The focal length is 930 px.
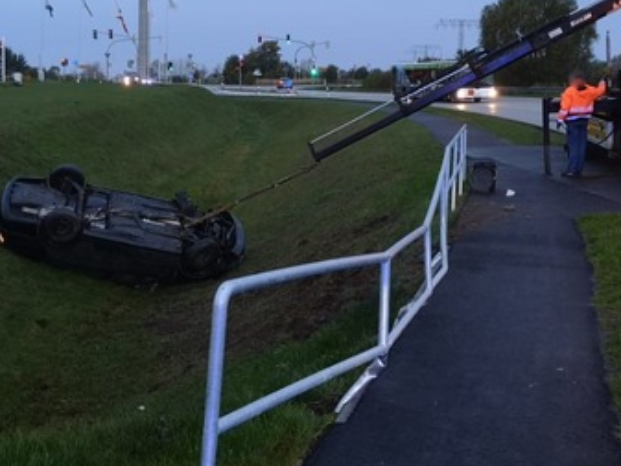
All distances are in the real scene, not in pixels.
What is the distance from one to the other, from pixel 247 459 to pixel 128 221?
11387 millimetres

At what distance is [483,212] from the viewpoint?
14.0 meters

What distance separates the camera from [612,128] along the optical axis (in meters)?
19.6

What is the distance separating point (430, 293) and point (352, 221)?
8264mm

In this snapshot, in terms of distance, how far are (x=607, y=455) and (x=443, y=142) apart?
21.7 metres

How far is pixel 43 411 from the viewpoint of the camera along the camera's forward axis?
10.9 meters

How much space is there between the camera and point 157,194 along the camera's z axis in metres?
25.8

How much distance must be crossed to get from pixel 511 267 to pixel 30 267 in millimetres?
8708

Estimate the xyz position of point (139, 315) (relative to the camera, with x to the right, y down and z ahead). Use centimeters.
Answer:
(-269, 129, 1491)

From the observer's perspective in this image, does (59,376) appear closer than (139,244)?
Yes

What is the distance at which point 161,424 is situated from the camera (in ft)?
18.7

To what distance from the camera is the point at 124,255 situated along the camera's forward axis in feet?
51.3

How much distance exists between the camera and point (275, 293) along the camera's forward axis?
13.4m

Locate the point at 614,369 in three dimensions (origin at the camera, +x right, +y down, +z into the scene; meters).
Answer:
(2.11, 0.94, 6.55)

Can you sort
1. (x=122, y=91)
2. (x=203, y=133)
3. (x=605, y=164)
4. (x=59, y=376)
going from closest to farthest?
1. (x=59, y=376)
2. (x=605, y=164)
3. (x=203, y=133)
4. (x=122, y=91)

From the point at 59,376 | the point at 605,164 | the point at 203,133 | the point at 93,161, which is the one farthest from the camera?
the point at 203,133

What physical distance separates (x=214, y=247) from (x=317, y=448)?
11.0 meters

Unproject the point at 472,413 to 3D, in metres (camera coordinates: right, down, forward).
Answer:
(0.99, 1.10, 5.82)

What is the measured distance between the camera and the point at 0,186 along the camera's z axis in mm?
18709

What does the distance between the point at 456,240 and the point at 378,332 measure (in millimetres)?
4850

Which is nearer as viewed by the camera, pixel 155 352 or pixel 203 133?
pixel 155 352

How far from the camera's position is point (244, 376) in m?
7.89

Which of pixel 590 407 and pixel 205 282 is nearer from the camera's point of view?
pixel 590 407
